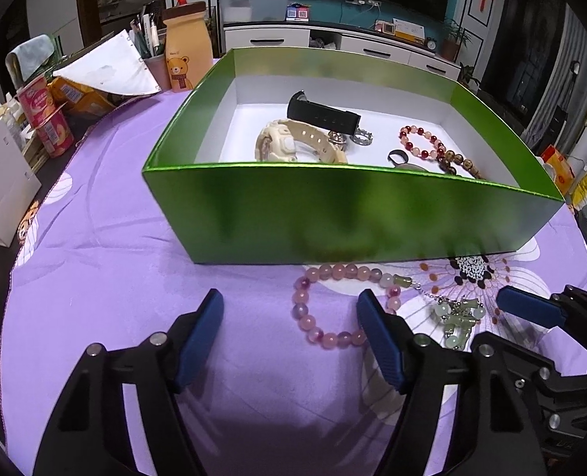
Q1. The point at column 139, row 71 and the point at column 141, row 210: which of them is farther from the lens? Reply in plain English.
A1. The point at column 139, row 71 is more distant.

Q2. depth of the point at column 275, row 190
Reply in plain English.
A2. 85 mm.

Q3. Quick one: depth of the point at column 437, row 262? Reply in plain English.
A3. Maybe 145 mm.

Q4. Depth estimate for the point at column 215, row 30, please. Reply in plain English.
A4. Roughly 1207 mm.

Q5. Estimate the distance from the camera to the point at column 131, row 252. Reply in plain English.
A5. Looks like 134 mm.

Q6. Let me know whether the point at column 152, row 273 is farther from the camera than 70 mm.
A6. Yep

